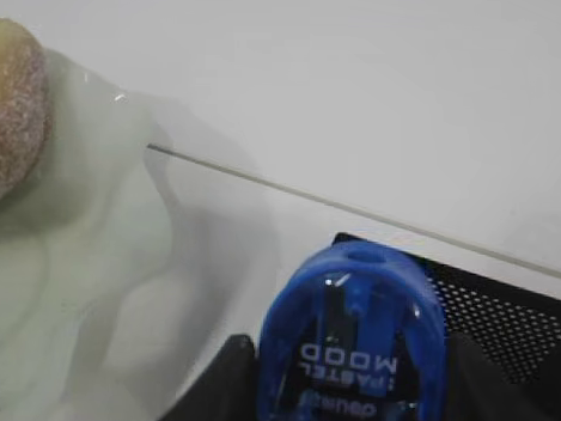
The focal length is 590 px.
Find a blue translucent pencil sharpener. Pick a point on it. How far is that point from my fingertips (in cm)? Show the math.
Where the fingertips would meet: pixel (344, 349), depth ≈ 12.1 cm
Blue translucent pencil sharpener: pixel (354, 346), depth ≈ 10.6 cm
Forward = object depth - fingertip depth = 10.6 - 12.1 = -1.5 cm
Right of the fingertips ≈ 0.2 cm
Down from the fingertips ≈ -0.4 cm
Straight-line distance = sqrt(forward^2 + right^2 + down^2) = sqrt((-1.5)^2 + 0.2^2 + (-0.4)^2) = 1.6 cm
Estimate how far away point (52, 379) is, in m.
0.238
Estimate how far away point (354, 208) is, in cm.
31.1
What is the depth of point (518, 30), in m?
0.411
